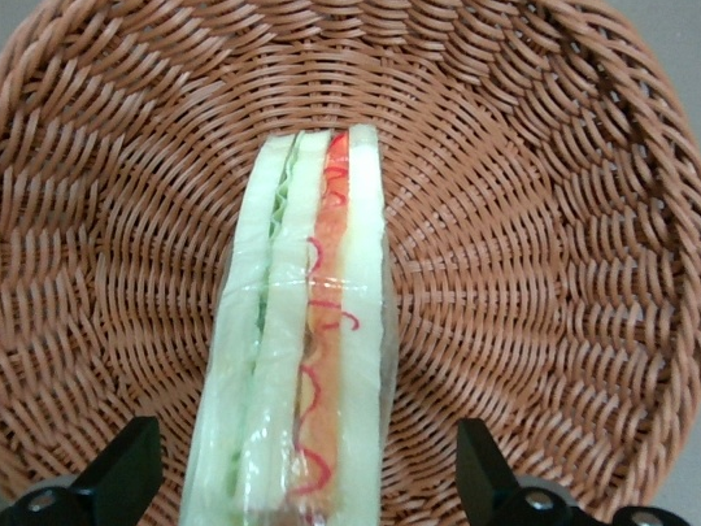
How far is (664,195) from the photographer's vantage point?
18.0cm

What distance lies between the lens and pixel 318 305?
142 millimetres

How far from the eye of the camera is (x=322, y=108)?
0.723 feet

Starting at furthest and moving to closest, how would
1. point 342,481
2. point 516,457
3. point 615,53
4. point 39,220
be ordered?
point 516,457, point 39,220, point 615,53, point 342,481

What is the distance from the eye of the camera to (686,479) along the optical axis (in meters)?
0.26

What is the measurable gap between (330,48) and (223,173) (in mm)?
71

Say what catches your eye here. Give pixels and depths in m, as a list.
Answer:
- sandwich (301, 374): 0.132 m
- basket (554, 205): 0.222 m

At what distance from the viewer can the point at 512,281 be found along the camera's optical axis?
8.84 inches

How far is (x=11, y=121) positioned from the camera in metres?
0.19

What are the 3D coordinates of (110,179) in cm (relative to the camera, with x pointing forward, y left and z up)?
(22.4, 10.7, 3.7)

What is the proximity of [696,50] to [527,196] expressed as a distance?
0.11 metres

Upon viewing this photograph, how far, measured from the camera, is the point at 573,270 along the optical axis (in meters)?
0.23

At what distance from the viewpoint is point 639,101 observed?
0.567 feet

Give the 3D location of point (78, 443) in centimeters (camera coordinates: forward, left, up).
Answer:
(21.8, 11.9, -7.9)

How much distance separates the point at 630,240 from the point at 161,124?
0.663 ft

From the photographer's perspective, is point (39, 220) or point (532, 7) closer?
point (532, 7)

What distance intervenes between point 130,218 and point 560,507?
0.20 m

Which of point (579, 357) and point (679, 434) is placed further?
point (579, 357)
